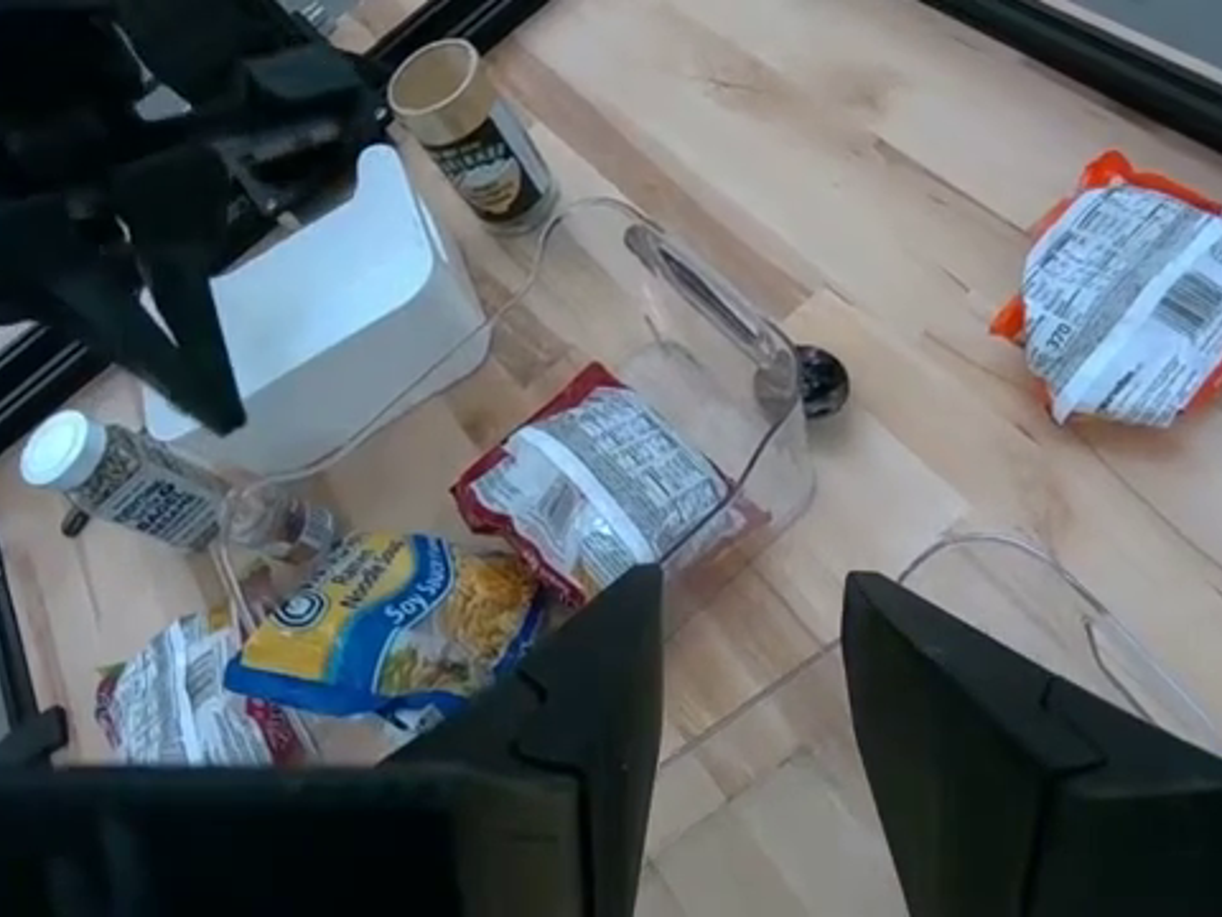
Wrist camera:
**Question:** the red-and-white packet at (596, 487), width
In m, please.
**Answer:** Approx. 0.094 m

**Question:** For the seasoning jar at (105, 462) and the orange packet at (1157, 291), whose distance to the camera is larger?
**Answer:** The seasoning jar

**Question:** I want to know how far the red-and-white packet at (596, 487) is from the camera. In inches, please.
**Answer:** Approx. 15.6 in

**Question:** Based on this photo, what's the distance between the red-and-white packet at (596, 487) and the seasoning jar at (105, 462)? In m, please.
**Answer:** Approx. 0.287 m

